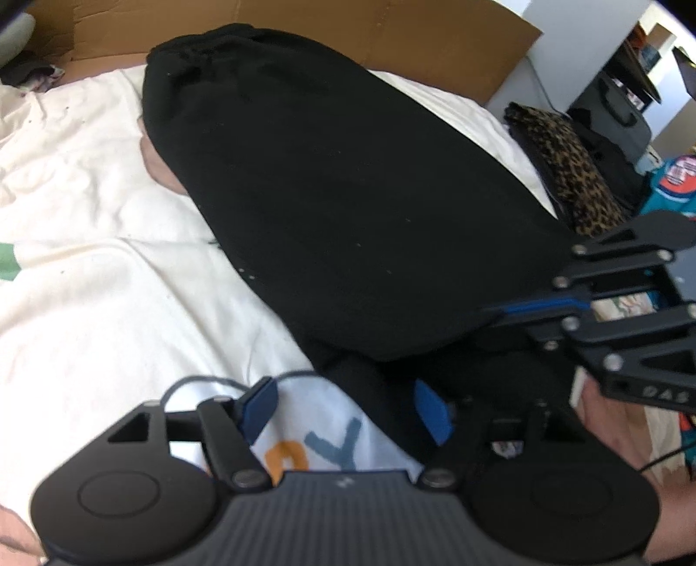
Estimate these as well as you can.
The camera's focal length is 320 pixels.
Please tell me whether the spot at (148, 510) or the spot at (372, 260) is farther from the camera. spot at (372, 260)
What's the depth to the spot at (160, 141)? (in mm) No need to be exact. 196
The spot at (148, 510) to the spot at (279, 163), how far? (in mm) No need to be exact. 227
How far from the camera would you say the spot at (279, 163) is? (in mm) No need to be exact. 219
